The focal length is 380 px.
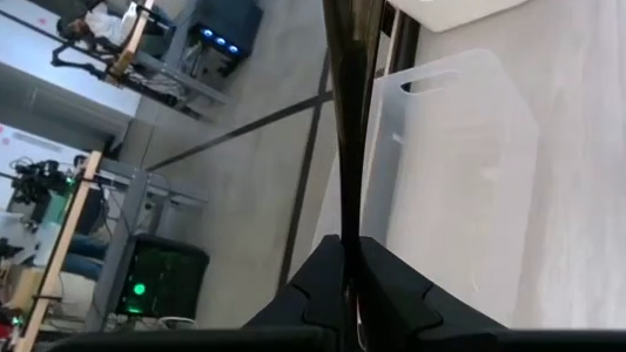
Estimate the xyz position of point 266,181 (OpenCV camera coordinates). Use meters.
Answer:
(-0.284, 0.034, 2.316)

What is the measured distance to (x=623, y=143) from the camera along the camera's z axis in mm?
238

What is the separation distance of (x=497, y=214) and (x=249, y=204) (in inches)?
85.94

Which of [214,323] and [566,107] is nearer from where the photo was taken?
[566,107]

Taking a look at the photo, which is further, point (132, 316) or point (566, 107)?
point (132, 316)

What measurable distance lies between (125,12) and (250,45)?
1.02 metres

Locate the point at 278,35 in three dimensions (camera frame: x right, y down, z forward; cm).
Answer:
(-25.2, -103.8, 284.9)

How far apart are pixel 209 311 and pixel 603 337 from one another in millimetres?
2619

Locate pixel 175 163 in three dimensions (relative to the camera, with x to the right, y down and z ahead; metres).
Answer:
(-1.405, -0.124, 3.900)

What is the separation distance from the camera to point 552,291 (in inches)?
9.58

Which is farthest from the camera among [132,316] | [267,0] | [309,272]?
[267,0]

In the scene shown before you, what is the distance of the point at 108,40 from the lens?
296.7 cm

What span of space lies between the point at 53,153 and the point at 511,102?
5.10m

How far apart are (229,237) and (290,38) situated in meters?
1.43

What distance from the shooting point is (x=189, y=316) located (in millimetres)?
2350

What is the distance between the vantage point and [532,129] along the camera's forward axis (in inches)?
11.23

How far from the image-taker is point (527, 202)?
0.27 metres

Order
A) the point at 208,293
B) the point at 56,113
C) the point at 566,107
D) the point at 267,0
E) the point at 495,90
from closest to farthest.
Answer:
the point at 566,107
the point at 495,90
the point at 208,293
the point at 267,0
the point at 56,113

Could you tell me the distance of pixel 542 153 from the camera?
10.86 inches

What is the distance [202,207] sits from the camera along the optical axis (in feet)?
9.92

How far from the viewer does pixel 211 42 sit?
3126 millimetres

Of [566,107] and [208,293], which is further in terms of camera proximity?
[208,293]

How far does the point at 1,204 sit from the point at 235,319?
3.45 m
